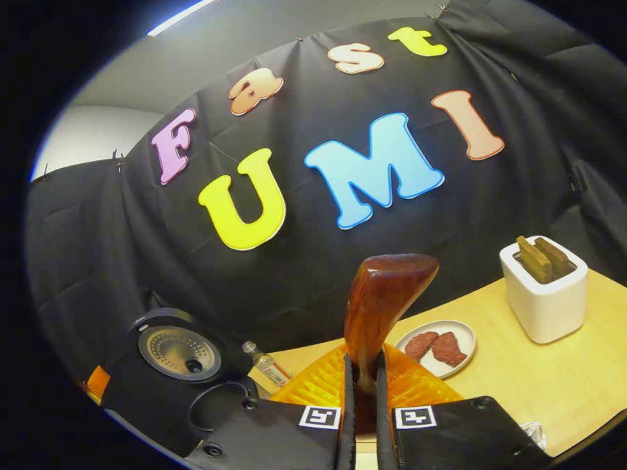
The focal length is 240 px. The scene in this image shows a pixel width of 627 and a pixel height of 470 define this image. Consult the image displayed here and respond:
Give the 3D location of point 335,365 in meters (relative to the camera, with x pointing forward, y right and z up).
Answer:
(0.104, 0.008, -0.078)

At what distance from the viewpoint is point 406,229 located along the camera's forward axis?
2.230 feet

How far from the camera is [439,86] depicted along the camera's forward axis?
58.1cm

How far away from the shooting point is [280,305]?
80.1 cm

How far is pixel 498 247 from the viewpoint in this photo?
60.7 centimetres

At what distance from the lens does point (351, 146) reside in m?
0.688

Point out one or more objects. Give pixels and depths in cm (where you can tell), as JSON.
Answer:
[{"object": "open cooker", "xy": [180, 353]}, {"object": "wooden spoon", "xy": [389, 299], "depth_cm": 8.4}, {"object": "small plate", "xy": [461, 333], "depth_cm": 39.9}, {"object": "holder", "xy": [543, 299], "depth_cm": 20.4}, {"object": "little bottle", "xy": [267, 367], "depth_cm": 53.8}]

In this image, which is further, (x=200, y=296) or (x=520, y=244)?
(x=200, y=296)

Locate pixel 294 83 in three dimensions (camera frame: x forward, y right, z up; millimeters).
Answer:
(707, -118, 662)

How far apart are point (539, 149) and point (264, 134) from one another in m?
1.017

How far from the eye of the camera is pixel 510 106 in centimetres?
48.3

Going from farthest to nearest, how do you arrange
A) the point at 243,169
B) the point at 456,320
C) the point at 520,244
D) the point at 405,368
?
the point at 243,169 → the point at 456,320 → the point at 520,244 → the point at 405,368

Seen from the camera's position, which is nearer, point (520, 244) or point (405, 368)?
point (405, 368)

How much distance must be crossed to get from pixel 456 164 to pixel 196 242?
99.0cm

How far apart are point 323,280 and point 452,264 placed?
1.439 ft

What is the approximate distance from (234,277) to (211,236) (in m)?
0.194

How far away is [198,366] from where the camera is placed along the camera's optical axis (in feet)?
1.292

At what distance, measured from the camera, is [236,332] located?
854mm
